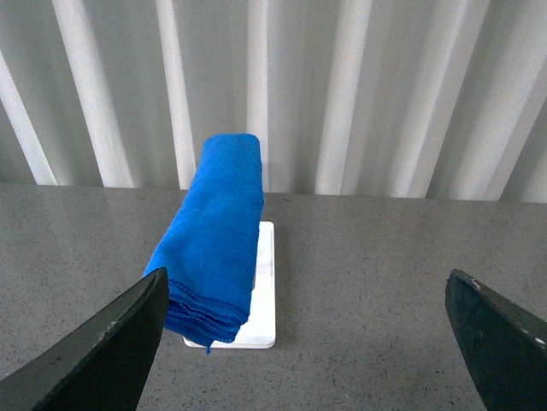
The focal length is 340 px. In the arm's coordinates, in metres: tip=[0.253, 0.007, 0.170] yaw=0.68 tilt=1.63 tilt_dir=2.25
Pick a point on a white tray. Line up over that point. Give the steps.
White tray: at (261, 300)
Where the gripper would land: below the image
Error right in the image ≈ -0.017 m
Error up in the image ≈ 0.273 m
Image right, in the arm's axes = (cos(yaw), sin(yaw)) = (cos(0.68), sin(0.68)) = (0.778, 0.629)
Image up, in the arm's axes = (-sin(yaw), cos(yaw)) = (-0.629, 0.778)
Move = error right × image right + error up × image up = -0.017 × (0.778, 0.629) + 0.273 × (-0.629, 0.778) = (-0.185, 0.202) m
Goal = tip + move = (0.253, 0.007) + (-0.185, 0.202) = (0.068, 0.209) m
Distance to move = √((-0.185)² + 0.202²) = 0.274 m
Lined up before moving (within 0.02 m)? 0.274 ≥ 0.02, so no
